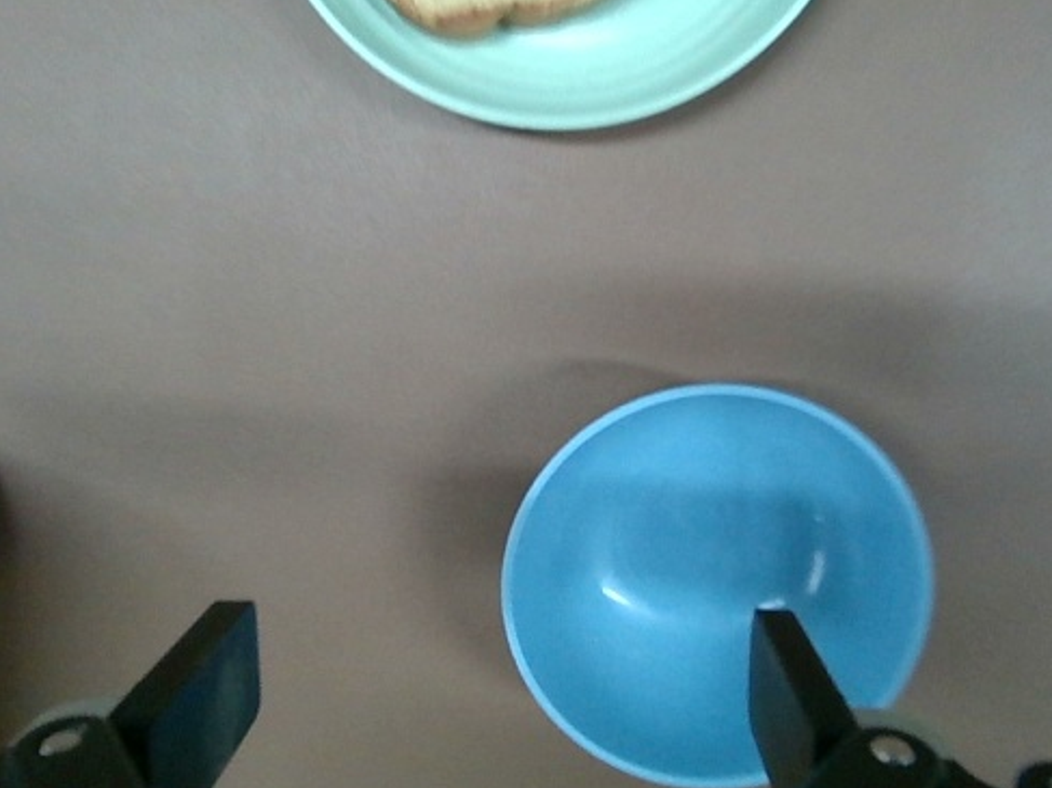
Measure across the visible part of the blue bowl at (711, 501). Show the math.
Real size ≈ 13.6 cm
Opposite edges: (534, 692), (894, 469)
Size in the image = √((894 − 534)² + (692 − 469)²) = 423 px
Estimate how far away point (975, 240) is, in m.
0.298
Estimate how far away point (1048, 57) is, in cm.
28.8
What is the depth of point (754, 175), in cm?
29.7
